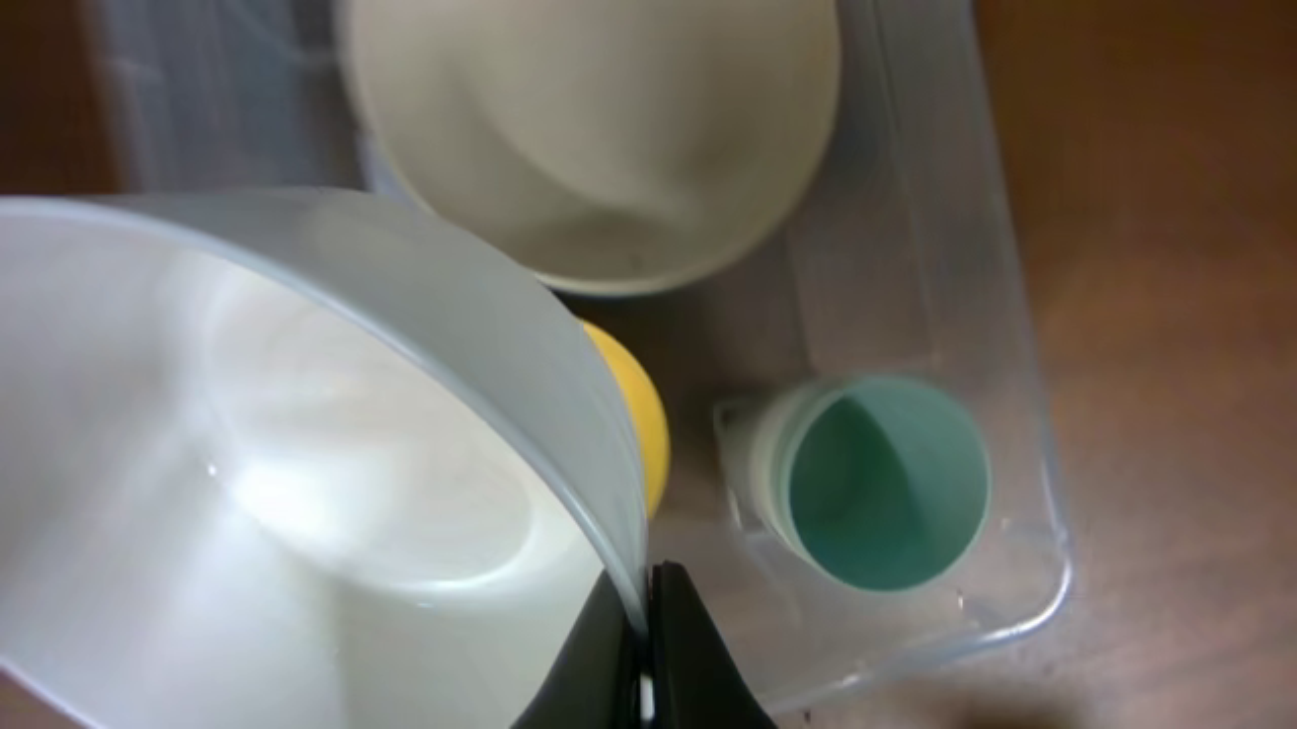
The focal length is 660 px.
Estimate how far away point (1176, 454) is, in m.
0.403
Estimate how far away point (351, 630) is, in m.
0.145
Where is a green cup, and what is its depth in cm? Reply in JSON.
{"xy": [858, 466], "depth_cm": 31.7}
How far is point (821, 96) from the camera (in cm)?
28.7
